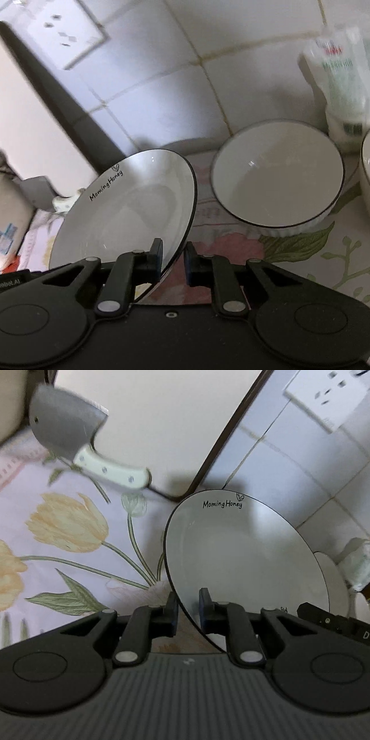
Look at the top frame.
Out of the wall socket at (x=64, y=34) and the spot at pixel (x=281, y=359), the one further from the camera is the wall socket at (x=64, y=34).
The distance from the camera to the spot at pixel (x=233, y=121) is 0.277 m.
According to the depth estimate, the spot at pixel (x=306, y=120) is 0.238 m from the camera.
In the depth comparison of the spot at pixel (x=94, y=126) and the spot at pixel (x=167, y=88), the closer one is the spot at pixel (x=167, y=88).
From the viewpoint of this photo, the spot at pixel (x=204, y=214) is 0.243 m away.
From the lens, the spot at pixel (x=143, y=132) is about 0.326 m away.
